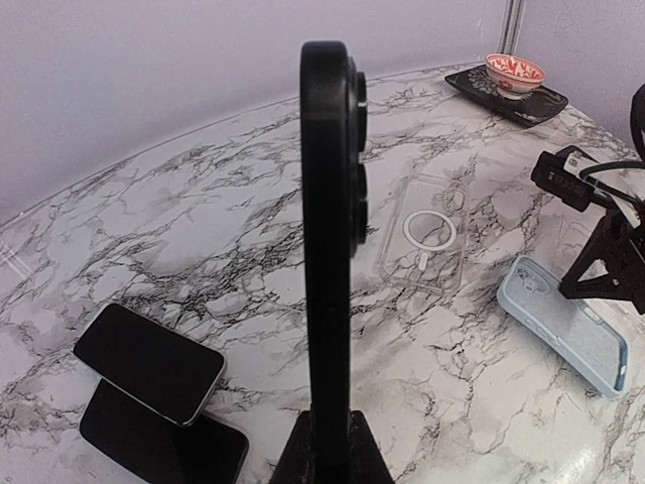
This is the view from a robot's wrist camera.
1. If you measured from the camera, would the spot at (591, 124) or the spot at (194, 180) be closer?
spot at (194, 180)
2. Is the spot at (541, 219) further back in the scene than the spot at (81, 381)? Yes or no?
Yes
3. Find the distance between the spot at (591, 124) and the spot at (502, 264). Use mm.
455
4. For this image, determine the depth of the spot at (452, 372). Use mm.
247
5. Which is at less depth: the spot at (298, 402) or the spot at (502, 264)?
spot at (298, 402)
